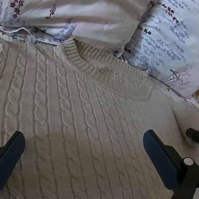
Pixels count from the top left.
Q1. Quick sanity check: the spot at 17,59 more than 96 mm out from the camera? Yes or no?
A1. Yes.

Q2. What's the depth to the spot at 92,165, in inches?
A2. 5.2 in.

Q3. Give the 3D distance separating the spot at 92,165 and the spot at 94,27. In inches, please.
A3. 8.0 in.

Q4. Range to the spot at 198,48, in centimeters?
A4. 33.3 cm.

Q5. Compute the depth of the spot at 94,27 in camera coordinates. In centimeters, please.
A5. 21.8 cm.

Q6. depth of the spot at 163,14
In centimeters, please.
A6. 27.9 cm.

